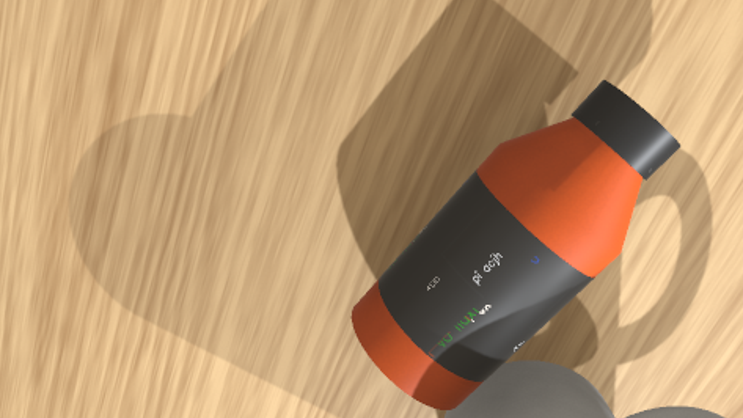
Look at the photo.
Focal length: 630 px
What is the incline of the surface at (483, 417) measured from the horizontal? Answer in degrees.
86
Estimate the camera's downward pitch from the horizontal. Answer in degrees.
73
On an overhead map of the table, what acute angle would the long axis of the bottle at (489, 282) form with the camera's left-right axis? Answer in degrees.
51
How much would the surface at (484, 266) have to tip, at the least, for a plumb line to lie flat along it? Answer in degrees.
69
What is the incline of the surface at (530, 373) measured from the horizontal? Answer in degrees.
85
